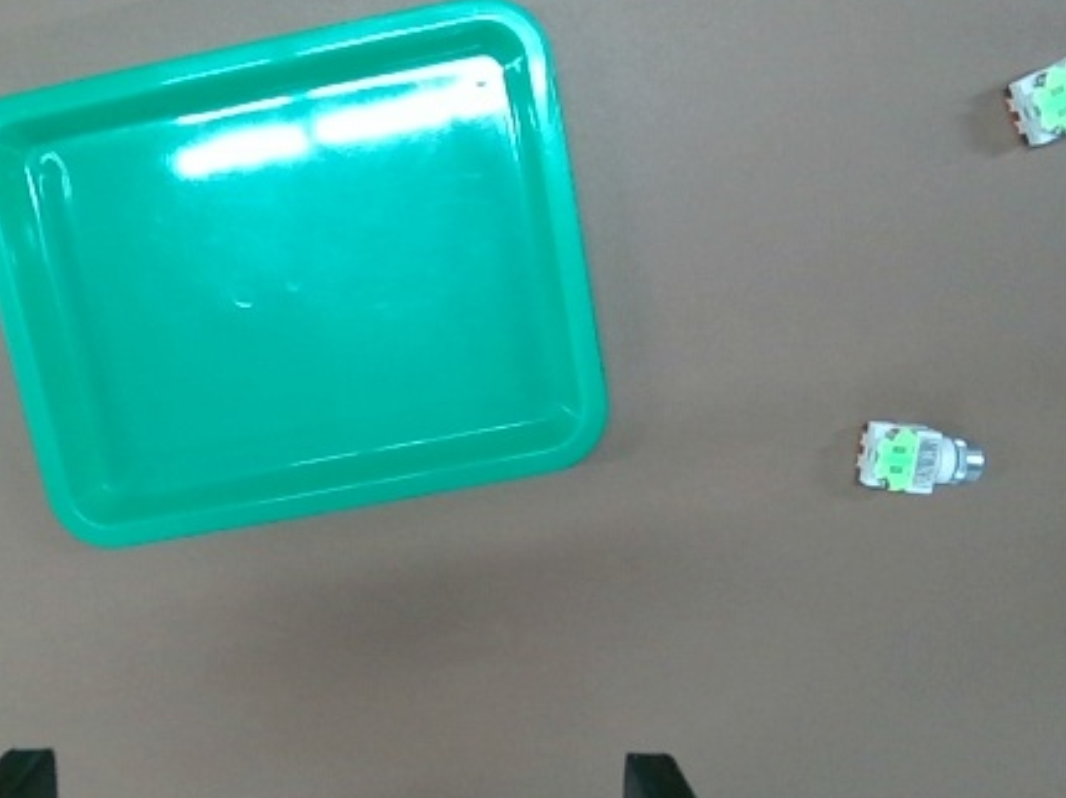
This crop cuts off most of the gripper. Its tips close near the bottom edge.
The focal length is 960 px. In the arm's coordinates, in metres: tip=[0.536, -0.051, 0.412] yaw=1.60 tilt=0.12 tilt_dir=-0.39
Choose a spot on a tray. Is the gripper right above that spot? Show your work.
Tray: pixel (288, 276)
Spot straight below the gripper: (421, 377)
Gap right in the image: about -0.077 m
Gap up in the image: about 0.061 m
Image right, in the arm's axes = (cos(yaw), sin(yaw)) = (cos(1.60), sin(1.60)) = (-0.029, 1.000)
Image up, in the arm's axes = (-sin(yaw), cos(yaw)) = (-1.000, -0.029)
Move = gap right * image right + gap up * image up = -0.077 * (-0.029, 1.000) + 0.061 * (-1.000, -0.029) = (-0.059, -0.079) m
Target = tip + move = (0.536, -0.051) + (-0.059, -0.079) = (0.477, -0.130) m
Length of the move = sqrt((-0.059)^2 + (-0.079)^2) = 0.099 m
Lined up (within 0.02 m)? 0.099 >= 0.02, so no
